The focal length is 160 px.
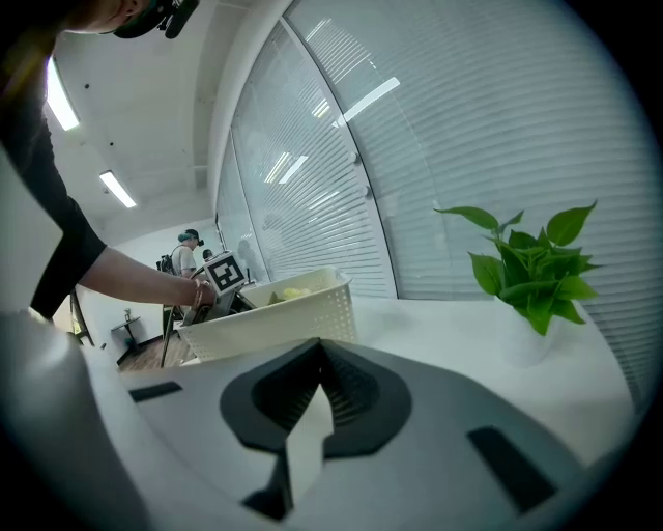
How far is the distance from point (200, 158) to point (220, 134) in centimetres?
161.3

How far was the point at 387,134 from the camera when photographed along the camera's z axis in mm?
329

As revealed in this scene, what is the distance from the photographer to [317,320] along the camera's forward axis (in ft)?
0.79

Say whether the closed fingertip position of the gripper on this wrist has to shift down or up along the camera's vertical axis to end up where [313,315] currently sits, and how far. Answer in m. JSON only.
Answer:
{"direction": "down", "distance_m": 0.030}

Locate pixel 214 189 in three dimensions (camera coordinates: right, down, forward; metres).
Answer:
(-2.135, -1.397, 2.441)

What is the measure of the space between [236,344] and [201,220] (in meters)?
4.53

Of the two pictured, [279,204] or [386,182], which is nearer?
[386,182]

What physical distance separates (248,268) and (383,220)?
185.2cm

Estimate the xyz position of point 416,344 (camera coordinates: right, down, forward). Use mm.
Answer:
(160, 147, 240)

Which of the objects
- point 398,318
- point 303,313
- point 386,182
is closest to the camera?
point 303,313

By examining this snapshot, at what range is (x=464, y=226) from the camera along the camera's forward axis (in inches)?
11.03

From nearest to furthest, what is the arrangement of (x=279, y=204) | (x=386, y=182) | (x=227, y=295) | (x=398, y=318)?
(x=227, y=295) < (x=398, y=318) < (x=386, y=182) < (x=279, y=204)

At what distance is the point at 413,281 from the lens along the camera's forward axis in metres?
0.41

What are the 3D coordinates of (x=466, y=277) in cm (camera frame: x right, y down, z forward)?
(33.2, 3.5, 30.2)

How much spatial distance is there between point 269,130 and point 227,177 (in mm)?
1308

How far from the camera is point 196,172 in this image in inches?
104.83

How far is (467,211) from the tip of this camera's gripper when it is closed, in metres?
0.21

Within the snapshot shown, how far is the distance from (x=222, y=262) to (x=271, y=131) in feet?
2.74

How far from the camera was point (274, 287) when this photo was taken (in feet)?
1.50

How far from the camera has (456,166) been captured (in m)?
0.25

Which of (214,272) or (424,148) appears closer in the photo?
(214,272)

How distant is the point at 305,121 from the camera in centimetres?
50.2

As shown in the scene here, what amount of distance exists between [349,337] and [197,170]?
440.1cm

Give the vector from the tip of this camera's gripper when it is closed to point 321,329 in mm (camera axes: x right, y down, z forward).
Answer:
(-3, 55, 137)

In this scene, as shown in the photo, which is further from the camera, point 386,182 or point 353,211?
point 353,211

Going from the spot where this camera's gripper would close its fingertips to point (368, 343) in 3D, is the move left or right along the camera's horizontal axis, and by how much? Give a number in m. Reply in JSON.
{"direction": "right", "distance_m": 0.089}

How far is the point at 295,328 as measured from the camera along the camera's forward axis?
23.7 cm
